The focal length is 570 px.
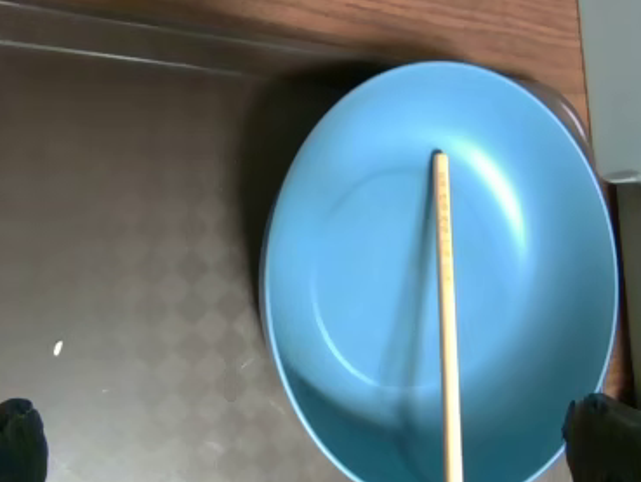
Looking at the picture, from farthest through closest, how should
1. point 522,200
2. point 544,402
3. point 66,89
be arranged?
1. point 522,200
2. point 544,402
3. point 66,89

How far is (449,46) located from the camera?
0.328 m

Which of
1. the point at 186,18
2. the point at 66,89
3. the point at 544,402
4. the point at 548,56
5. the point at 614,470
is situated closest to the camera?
the point at 614,470

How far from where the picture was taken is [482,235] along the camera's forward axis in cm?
32.6

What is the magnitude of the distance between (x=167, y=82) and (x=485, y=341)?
0.711 ft

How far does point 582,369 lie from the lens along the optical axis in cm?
29.7

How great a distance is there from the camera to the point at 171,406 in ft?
0.809

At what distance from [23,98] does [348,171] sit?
149 mm

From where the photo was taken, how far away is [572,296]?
31.3cm

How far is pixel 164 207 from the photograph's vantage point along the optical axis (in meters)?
0.249

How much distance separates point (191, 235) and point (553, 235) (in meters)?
0.199

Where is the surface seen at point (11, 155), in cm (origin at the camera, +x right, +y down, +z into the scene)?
(-12.5, -3.4, 22.2)

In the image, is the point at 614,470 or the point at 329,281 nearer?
the point at 614,470

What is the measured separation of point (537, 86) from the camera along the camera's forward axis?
1.149 feet

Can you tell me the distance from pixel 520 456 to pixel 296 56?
223mm

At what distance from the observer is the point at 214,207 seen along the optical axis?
26.0 centimetres

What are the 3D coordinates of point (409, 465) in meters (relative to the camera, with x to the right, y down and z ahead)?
(0.042, 0.106, 0.272)

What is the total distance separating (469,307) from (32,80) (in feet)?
0.807

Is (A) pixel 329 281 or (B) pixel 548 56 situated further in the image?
(B) pixel 548 56

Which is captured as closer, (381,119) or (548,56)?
(381,119)

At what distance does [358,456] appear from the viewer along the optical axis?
25.5 cm

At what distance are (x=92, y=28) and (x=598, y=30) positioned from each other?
0.312 m

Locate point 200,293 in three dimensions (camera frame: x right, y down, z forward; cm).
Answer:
(-5.5, 2.3, 25.5)
